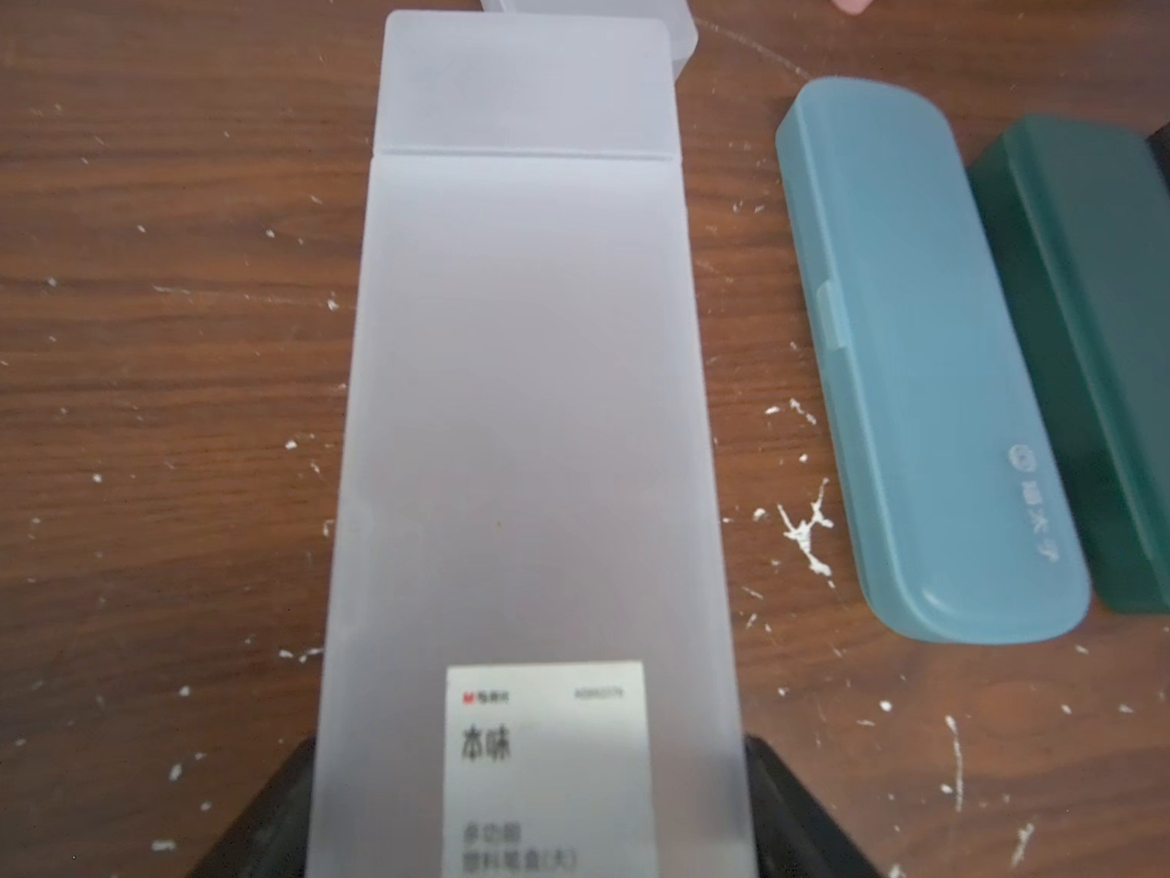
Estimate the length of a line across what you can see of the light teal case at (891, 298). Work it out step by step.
True span ≈ 21.9 cm
Edges: (827, 78), (993, 643)
Span in pixels = √((993 − 827)² + (643 − 78)²) = 589 px
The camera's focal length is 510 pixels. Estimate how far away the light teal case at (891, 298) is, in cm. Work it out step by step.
Depth = focal length × true span ÷ span in pixels = 510 × 21.9 ÷ 589 = 19.0 cm
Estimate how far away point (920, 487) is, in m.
0.17
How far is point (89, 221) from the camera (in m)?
0.17
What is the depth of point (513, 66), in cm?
12.6
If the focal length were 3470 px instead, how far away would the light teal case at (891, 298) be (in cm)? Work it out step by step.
Depth = focal length × true span ÷ span in pixels = 3470 × 21.9 ÷ 589 = 129.0 cm
